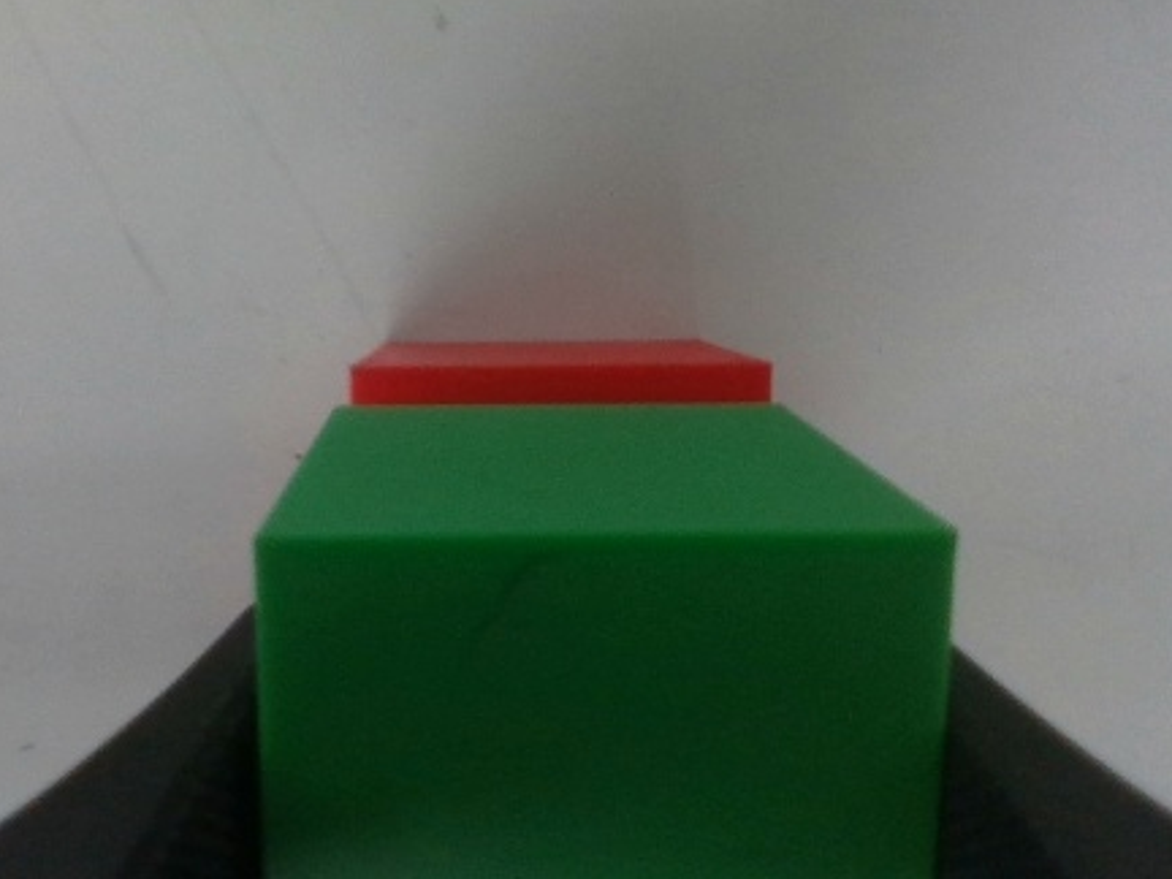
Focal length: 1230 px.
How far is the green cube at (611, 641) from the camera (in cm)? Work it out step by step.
Actual span ≈ 5.5 cm
Edges: (259, 641), (948, 641)
Span in pixels = 948 − 259 = 689 px
Depth = focal length × actual span / span in pixels = 1230 × 5.5 / 689 = 9.8 cm
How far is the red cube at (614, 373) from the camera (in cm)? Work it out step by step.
Actual span ≈ 6.2 cm
Edges: (351, 373), (771, 373)
Span in pixels = 771 − 351 = 420 px
Depth = focal length × actual span / span in pixels = 1230 × 6.2 / 420 = 18.2 cm
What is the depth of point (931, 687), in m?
0.097
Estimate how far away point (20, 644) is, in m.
0.195
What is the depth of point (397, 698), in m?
0.097
